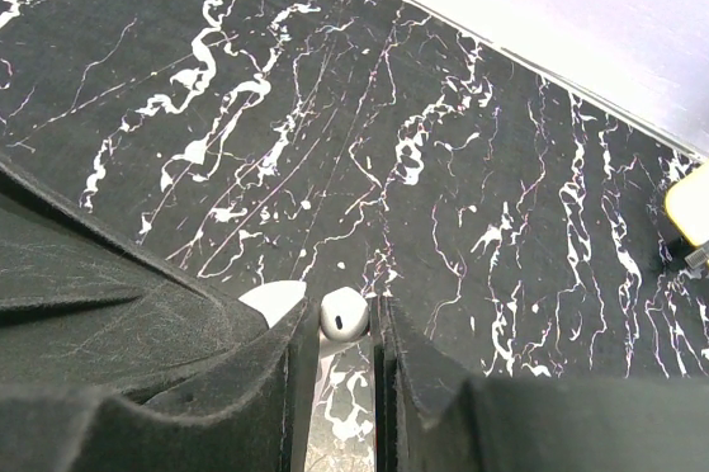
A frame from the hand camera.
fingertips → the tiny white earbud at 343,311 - 6 mm
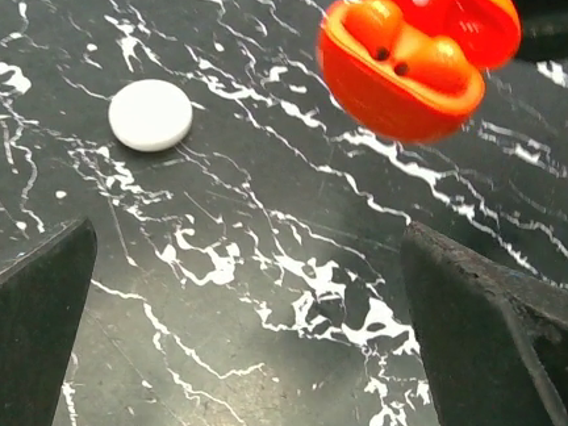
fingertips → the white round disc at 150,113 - 177 mm
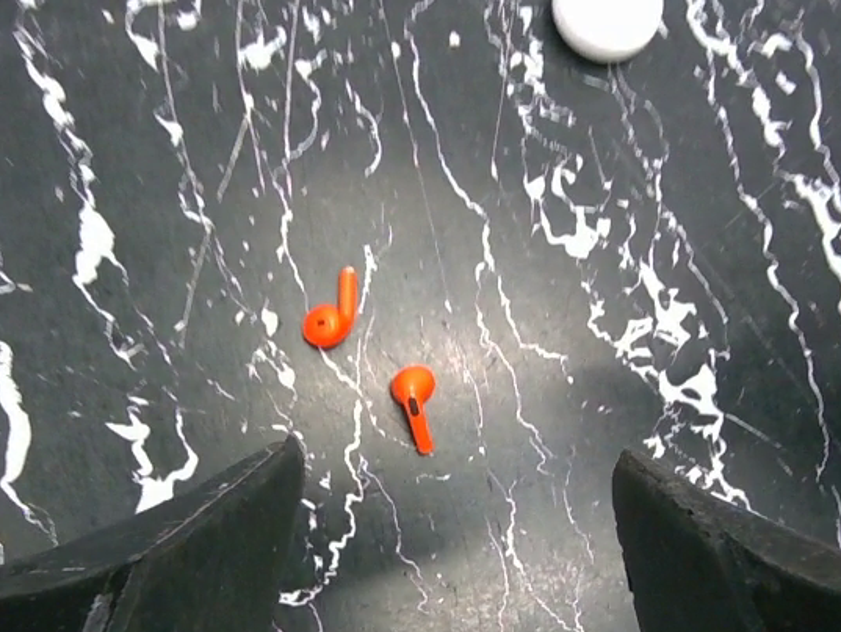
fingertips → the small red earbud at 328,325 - 98 mm
